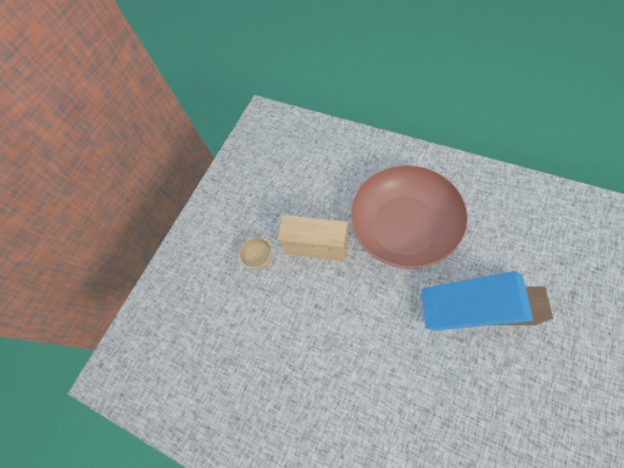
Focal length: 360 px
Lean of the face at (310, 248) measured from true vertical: 2°
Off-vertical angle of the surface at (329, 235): 90°
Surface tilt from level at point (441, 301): 38°
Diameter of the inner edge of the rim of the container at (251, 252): 5 cm
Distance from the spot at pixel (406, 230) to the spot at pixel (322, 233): 14 cm
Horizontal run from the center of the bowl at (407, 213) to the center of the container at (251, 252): 24 cm
